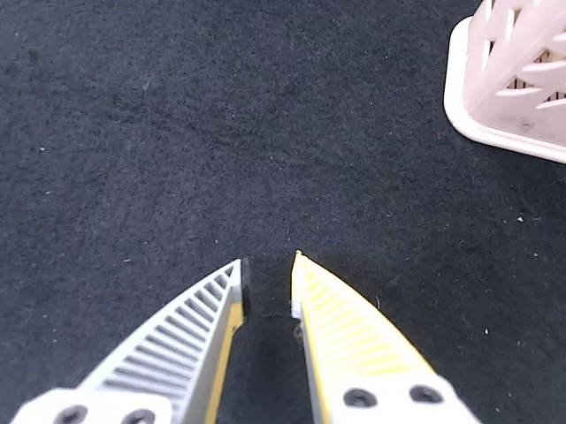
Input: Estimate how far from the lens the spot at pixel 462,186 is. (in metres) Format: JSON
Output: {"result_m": 0.169}
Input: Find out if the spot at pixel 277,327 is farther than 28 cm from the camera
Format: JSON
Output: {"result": false}
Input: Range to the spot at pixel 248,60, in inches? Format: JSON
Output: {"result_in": 7.1}
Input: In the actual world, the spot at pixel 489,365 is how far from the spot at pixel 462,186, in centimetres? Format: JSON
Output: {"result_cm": 6.9}
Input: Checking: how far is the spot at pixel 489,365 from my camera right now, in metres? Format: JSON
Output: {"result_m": 0.145}
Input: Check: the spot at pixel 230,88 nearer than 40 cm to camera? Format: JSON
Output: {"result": true}
